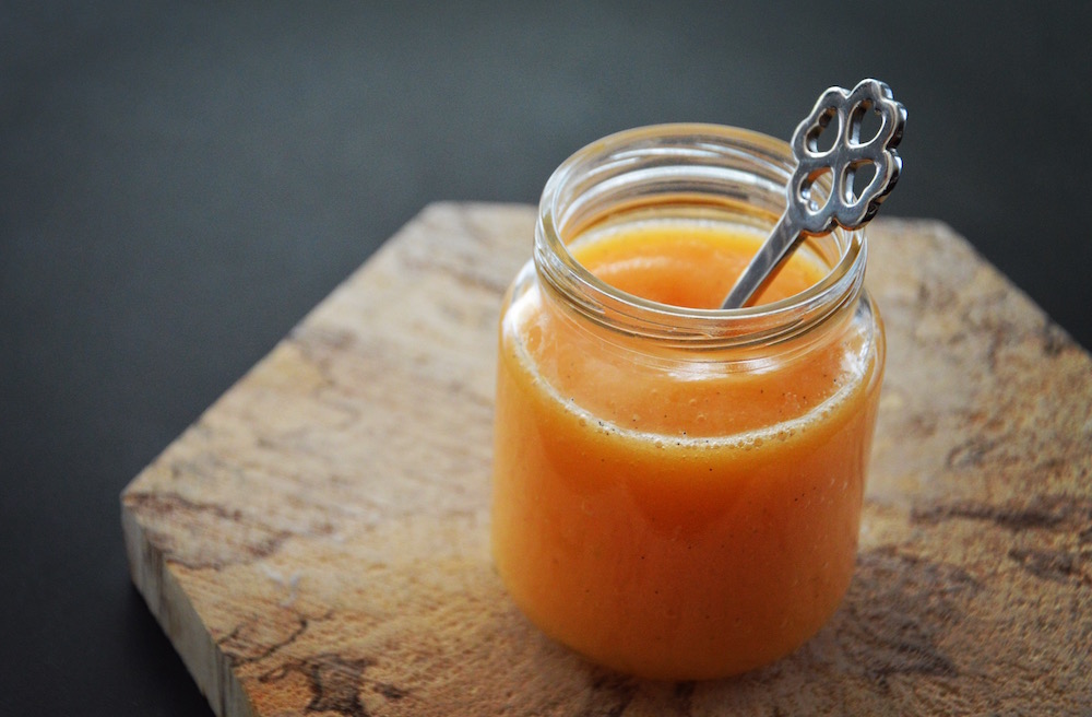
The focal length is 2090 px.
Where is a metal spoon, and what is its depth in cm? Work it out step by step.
Location: (842, 176)
Edge pixels: (737, 307), (890, 89)
Span in the image = sqrt((890 - 737)^2 + (307 - 89)^2) = 266 px
Real span: about 4.4 cm
Distance = focal length * real span / span in the image = 2090 * 4.4 / 266 = 34.6 cm
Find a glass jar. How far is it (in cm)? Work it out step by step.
Location: (679, 413)
Edge pixels: (679, 125), (679, 676)
Span in the image = 676 - 125 = 551 px
Real span: about 9.6 cm
Distance = focal length * real span / span in the image = 2090 * 9.6 / 551 = 36.4 cm
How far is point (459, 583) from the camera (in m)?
0.41
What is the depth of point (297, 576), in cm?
40.3
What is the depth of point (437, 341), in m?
0.46
